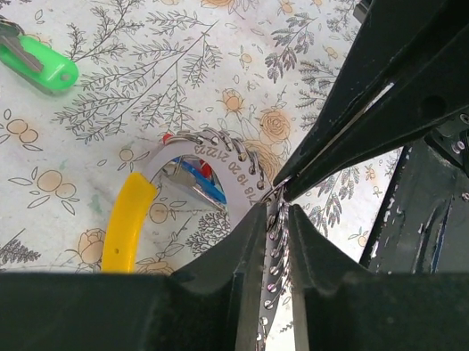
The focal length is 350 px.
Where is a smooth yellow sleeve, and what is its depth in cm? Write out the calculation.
Location: (137, 193)
Edges: (109, 218), (141, 228)
Apparent span = sqrt((141 - 109)^2 + (228 - 218)^2) = 34 px
Actual span: about 1.6 cm
Depth = focal length * actual span / apparent span = 350 * 1.6 / 34 = 16.5 cm
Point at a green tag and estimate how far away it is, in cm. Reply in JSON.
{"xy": [59, 75], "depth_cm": 20.3}
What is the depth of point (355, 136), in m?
0.130
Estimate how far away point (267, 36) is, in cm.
31.2
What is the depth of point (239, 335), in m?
0.061
